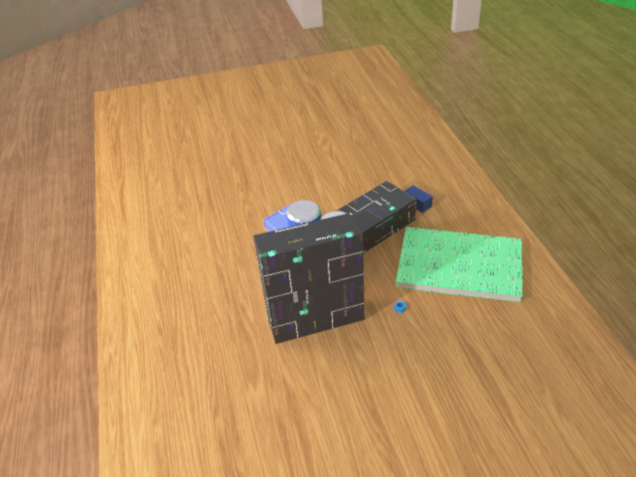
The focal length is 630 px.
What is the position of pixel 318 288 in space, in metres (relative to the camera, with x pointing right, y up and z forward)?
(0.001, -0.085, 1.062)

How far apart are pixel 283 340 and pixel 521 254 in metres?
0.501

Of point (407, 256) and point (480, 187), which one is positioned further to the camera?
point (480, 187)

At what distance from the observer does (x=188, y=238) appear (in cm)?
135.0

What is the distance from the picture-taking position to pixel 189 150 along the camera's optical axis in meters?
1.599

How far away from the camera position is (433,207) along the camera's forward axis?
1378 millimetres

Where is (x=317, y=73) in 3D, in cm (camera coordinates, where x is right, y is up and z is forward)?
(-0.1, 49.3, 186.6)

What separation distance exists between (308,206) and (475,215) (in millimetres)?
387

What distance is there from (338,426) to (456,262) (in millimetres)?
418

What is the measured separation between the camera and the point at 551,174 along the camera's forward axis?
242.1 centimetres

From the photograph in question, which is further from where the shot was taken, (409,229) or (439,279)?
(409,229)

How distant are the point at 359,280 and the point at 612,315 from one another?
3.852ft

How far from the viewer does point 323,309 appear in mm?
1100

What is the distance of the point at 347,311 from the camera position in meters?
1.122

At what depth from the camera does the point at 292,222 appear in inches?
47.08

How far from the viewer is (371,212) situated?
1286 millimetres

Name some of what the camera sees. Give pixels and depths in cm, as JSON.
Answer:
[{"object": "box", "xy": [382, 213], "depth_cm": 128.1}, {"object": "book", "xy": [461, 264], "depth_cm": 122.0}, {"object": "block", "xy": [420, 198], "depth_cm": 135.6}]

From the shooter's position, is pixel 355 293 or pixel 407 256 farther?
pixel 407 256
